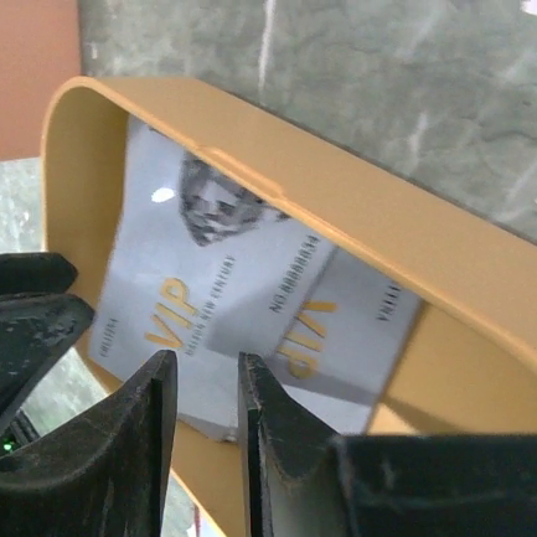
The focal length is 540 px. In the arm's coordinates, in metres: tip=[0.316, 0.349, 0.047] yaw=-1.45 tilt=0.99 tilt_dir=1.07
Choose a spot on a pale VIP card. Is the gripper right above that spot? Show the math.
Pale VIP card: pixel (332, 360)
Where the gripper would land: (216, 359)
Offset right in the image ≈ 0.027 m
Offset up in the image ≈ 0.005 m
Image right, in the arm's axes = (cos(yaw), sin(yaw)) = (cos(-1.45), sin(-1.45)) = (0.121, -0.993)
Image up, in the arm's axes = (-sin(yaw), cos(yaw)) = (0.993, 0.121)
Move = offset right · image right + offset up · image up = 0.027 · (0.121, -0.993) + 0.005 · (0.993, 0.121) = (0.008, -0.026) m
Target = tip + move = (0.316, 0.349) + (0.008, -0.026) = (0.324, 0.323) m
Distance to move = √(0.008² + (-0.026)²) = 0.027 m
Lined up (within 0.02 m)? 0.027 ≥ 0.02, so no
